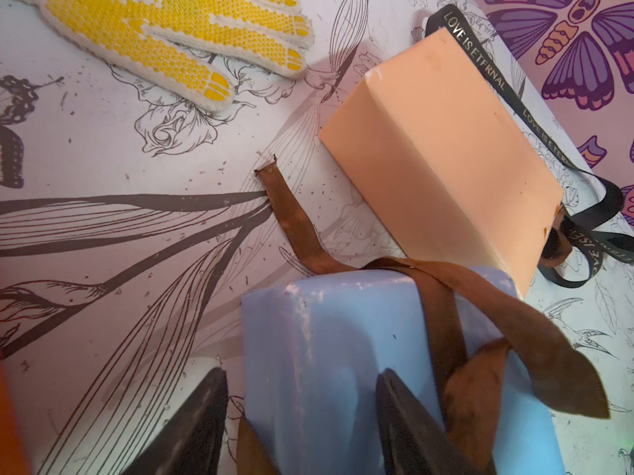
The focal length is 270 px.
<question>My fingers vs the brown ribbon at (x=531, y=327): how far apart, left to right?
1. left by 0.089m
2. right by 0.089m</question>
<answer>2</answer>
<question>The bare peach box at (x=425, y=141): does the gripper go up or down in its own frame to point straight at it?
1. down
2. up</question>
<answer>2</answer>
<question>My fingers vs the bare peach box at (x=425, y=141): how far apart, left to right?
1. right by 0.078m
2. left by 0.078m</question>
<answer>1</answer>
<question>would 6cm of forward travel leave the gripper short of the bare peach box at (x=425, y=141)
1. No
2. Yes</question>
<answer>2</answer>
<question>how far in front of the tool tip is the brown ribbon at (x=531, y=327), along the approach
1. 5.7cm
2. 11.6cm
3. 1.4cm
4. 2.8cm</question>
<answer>3</answer>
